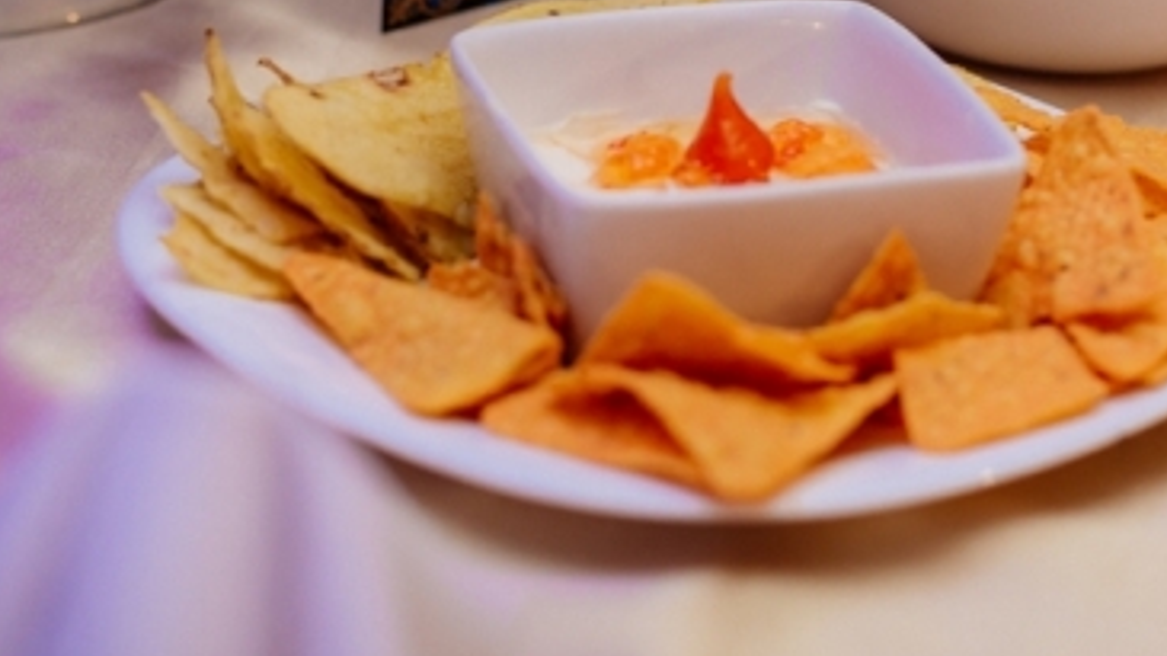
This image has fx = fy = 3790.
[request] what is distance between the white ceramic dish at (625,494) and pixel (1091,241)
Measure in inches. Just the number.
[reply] 4.9
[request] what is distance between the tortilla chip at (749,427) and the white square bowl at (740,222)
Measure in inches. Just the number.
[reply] 1.8
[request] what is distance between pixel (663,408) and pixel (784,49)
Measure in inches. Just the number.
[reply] 5.6
